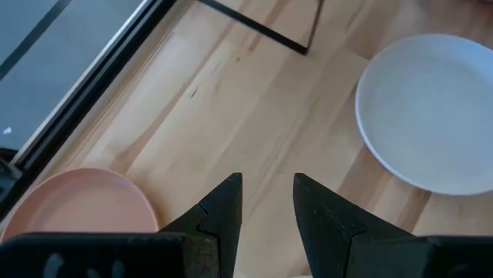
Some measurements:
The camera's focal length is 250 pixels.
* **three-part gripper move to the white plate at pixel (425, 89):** 20.5 cm right / 1.1 cm up / 20.8 cm forward
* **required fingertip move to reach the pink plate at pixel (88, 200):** 20.6 cm left / 11.5 cm down / 16.1 cm forward
